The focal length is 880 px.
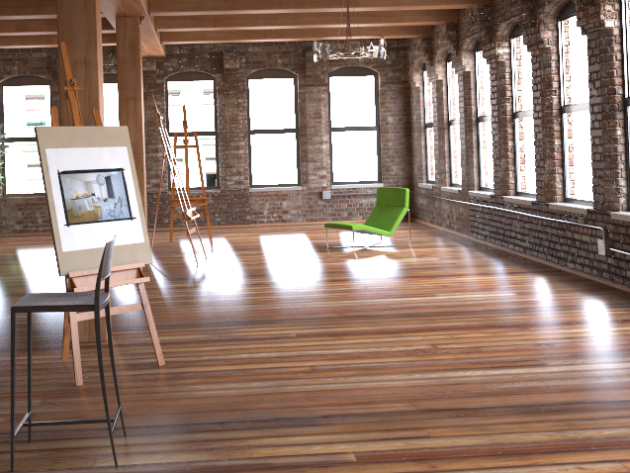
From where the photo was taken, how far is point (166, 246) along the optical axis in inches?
505

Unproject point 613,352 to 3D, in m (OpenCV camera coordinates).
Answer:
(1.90, 0.73, 5.83)

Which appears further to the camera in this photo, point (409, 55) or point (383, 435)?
point (409, 55)

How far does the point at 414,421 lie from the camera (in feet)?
14.8

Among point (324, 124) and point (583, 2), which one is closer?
point (583, 2)

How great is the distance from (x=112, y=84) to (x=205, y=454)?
1236 centimetres

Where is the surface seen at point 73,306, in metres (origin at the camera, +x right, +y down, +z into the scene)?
(-1.07, 0.31, 3.87)

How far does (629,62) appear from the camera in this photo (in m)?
8.13

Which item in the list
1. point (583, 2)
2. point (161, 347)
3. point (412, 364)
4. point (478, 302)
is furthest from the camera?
point (583, 2)

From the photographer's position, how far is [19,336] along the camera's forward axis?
22.1 feet

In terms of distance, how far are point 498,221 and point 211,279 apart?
4082 mm

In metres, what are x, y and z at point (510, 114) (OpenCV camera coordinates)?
(2.47, -1.54, 11.10)

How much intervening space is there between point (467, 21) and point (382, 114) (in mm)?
4079

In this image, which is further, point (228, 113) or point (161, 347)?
point (228, 113)

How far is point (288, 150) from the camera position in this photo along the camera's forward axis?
52.2 feet

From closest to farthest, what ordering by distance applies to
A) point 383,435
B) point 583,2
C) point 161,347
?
point 383,435
point 161,347
point 583,2

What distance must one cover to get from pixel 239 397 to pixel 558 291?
163 inches

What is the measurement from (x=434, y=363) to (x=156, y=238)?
904 cm

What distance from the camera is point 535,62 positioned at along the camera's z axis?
9859mm

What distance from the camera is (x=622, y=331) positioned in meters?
6.43

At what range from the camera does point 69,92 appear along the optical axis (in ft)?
18.5

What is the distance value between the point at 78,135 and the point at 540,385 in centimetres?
319

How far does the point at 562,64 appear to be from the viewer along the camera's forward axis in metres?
9.58
